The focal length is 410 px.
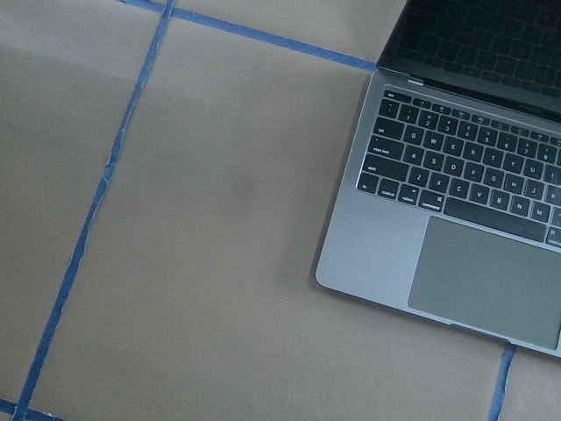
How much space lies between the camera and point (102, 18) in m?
0.41

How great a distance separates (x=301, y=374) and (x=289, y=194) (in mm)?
162

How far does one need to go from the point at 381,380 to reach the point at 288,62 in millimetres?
308

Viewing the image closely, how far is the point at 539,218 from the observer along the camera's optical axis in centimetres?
37.4

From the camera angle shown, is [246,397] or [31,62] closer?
[246,397]

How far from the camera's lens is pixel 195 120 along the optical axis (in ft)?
1.28

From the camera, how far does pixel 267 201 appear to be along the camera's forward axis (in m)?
0.38

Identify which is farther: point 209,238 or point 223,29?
point 223,29

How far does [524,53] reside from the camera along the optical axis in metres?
0.39

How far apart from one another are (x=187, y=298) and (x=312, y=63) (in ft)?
0.83

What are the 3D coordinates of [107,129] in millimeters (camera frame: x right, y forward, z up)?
(-166, 391, 80)

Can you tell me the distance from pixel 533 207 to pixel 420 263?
0.387 feet

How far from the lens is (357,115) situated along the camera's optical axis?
15.47 inches

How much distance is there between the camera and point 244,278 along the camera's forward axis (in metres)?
0.37

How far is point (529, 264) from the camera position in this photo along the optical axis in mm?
369

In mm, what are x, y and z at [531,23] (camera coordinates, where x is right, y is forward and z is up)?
(238, 384, 180)

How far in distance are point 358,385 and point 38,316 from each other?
0.29 metres

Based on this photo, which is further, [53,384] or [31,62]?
[31,62]

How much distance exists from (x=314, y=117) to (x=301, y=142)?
0.03m

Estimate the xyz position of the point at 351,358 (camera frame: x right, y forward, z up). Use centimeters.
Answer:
(6.2, 36.2, -12.9)

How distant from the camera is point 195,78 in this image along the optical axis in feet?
1.30
